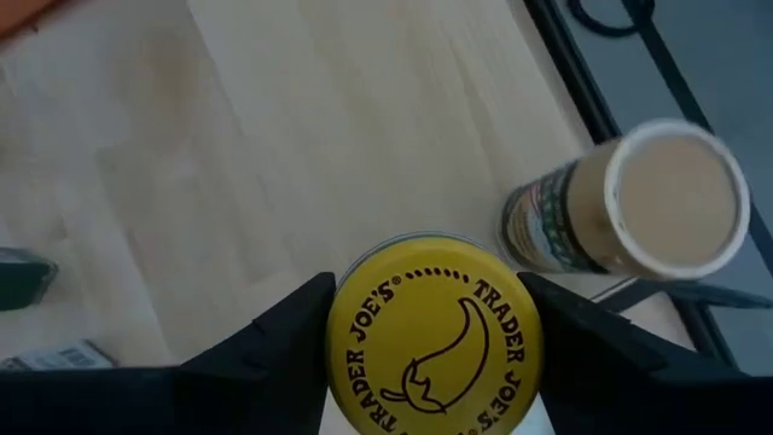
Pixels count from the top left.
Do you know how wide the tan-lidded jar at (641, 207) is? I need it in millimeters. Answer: That'd be about 52 mm.
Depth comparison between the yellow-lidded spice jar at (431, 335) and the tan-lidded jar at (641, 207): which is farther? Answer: The tan-lidded jar.
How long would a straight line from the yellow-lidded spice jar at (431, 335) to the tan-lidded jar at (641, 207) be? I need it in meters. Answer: Somewhere around 0.107 m.
